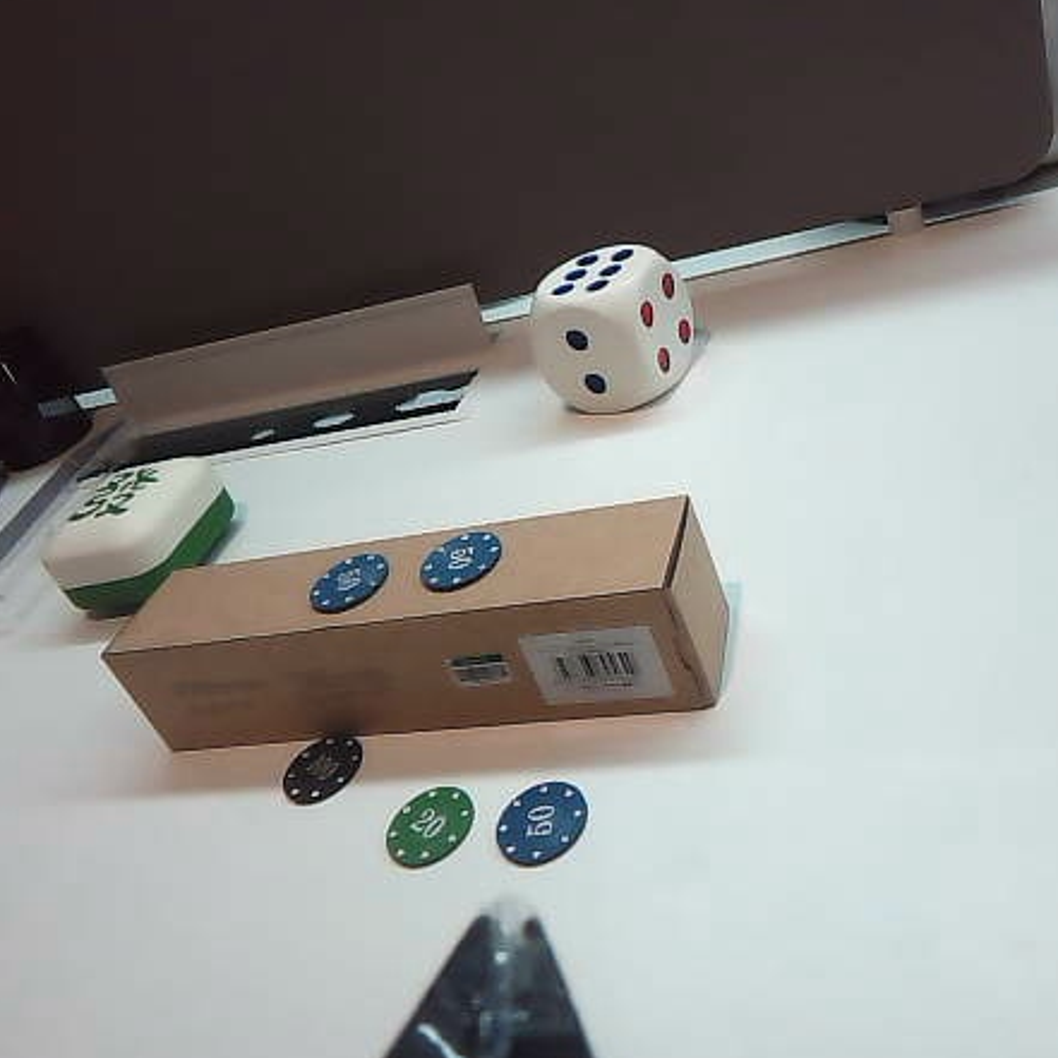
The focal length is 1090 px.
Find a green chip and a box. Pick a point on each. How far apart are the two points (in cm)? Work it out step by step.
Green chip: pixel (433, 824), depth ≈ 46.1 cm
Box: pixel (598, 617), depth ≈ 44.7 cm
Difference across the image ≈ 11.3 cm
Depth difference = 46.1 − 44.7 = 1.4 cm
Total distance = √(difference across the image² + depth difference²) = √(11.3² + 1.4²) = 11.4 cm
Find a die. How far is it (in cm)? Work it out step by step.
Position in the image: (612, 325)
Edges: (612, 245), (612, 411)
Apparent size = 411 − 245 = 166 px
Actual size ≈ 10.8 cm
Depth = focal length × actual size / apparent size = 1090 × 10.8 / 166 = 70.9 cm
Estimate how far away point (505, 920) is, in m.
0.410
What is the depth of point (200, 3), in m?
0.771
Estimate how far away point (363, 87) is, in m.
0.786
